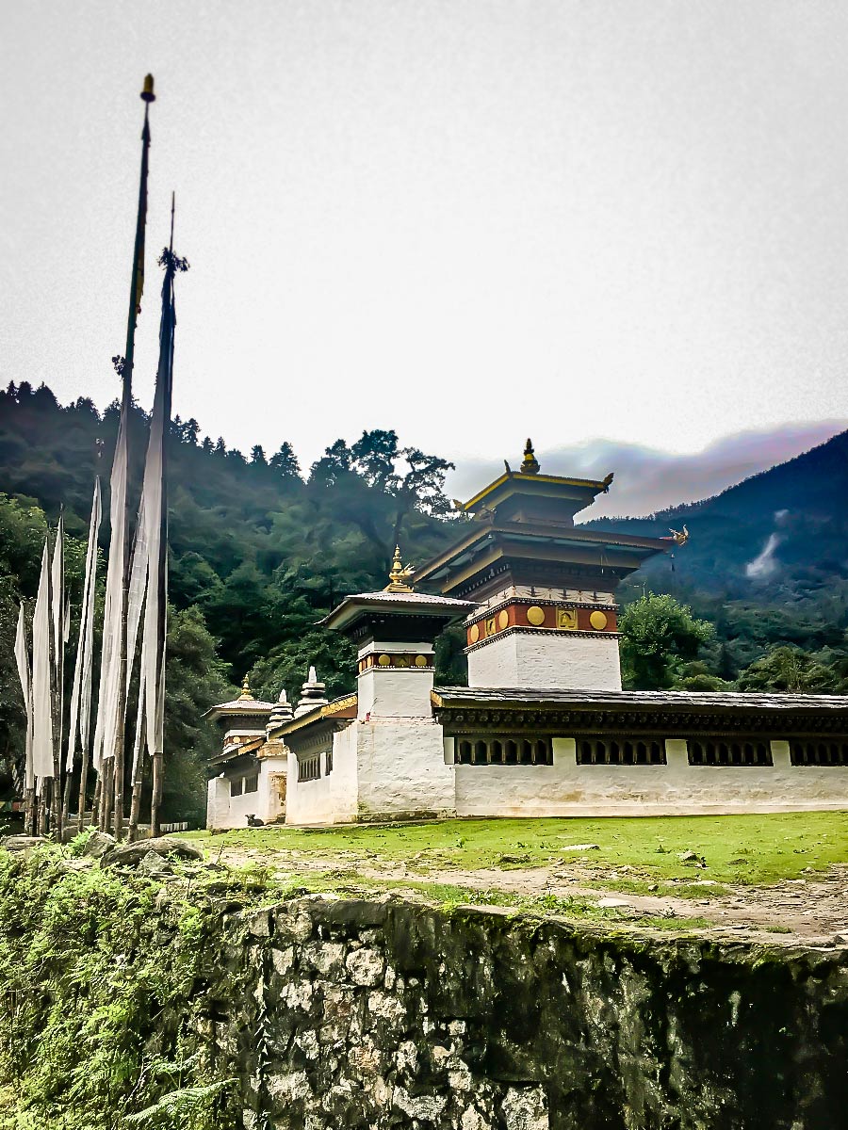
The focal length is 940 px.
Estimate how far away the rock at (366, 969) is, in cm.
477.3
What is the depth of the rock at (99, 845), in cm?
990.6
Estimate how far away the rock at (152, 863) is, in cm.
773.8
